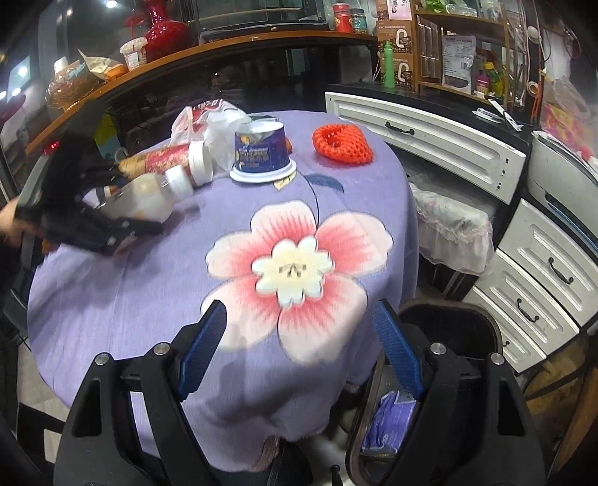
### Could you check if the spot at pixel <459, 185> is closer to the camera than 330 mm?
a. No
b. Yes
a

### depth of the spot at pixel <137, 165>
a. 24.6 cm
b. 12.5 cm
a

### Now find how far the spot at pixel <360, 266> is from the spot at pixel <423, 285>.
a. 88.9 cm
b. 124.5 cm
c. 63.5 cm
a

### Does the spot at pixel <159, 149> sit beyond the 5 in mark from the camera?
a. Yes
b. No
a

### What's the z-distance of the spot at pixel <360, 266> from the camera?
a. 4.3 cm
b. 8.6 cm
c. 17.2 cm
c

